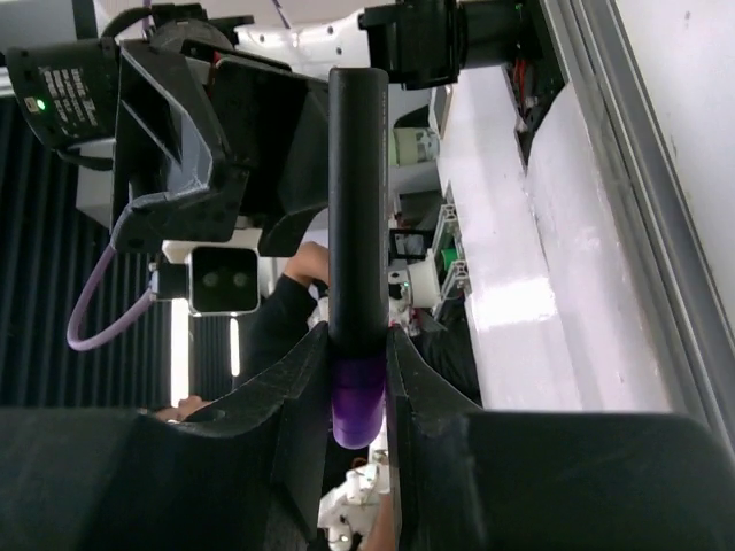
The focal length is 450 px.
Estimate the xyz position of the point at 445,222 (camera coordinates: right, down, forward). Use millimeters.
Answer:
(134, -99, 895)

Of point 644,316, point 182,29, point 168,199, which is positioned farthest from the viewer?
point 644,316

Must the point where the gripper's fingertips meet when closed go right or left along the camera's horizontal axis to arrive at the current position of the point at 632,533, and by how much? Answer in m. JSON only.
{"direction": "right", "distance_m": 0.022}

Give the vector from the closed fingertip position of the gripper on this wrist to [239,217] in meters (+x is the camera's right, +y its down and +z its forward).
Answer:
(-0.071, -0.049, 0.101)

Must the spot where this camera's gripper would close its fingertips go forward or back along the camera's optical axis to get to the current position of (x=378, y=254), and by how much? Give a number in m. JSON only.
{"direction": "back", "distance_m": 0.034}

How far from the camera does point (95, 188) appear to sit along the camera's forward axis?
2.975m

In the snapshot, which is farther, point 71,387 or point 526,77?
point 71,387

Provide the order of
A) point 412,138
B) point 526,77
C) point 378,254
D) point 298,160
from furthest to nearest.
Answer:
point 412,138, point 526,77, point 298,160, point 378,254

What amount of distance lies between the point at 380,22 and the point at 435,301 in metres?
0.757

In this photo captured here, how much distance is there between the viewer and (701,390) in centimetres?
26.5

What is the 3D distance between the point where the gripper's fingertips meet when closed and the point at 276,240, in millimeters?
118

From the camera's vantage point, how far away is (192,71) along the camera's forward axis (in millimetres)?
158

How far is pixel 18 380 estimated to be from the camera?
2.478 metres

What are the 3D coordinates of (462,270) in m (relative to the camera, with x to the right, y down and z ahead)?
(0.159, -0.004, 0.850)

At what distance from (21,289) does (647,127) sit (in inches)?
127.87

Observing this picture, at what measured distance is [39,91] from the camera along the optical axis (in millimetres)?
235

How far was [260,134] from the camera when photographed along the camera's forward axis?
21.7 cm

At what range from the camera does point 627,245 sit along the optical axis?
31.7 centimetres

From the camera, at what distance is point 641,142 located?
0.292 m

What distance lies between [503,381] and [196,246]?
1.828 feet

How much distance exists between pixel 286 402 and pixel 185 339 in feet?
12.284

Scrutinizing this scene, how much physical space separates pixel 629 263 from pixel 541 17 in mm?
235

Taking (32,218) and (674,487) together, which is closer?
(674,487)

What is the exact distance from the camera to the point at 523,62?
0.432 metres

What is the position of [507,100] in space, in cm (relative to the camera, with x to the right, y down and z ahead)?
(15.3, -20.2, 52.8)
